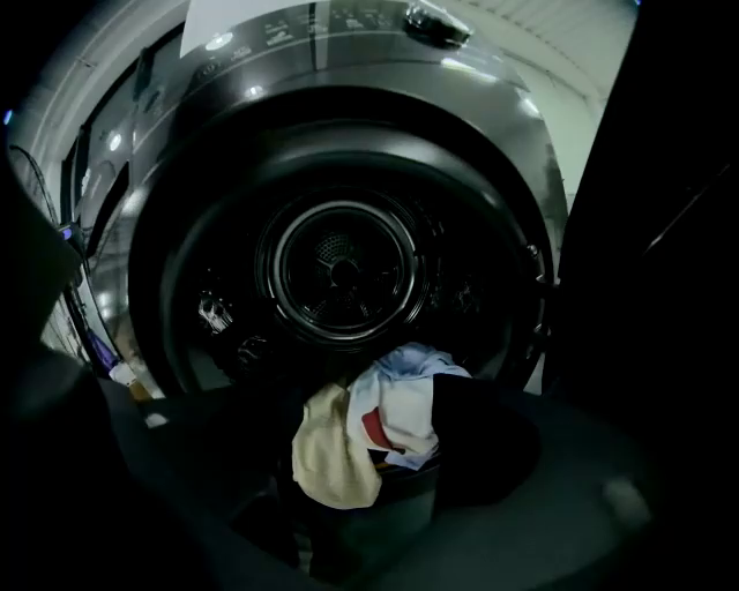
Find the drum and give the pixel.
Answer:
(341,271)

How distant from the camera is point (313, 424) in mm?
222

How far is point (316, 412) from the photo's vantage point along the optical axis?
239mm

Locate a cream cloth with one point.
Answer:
(328, 456)
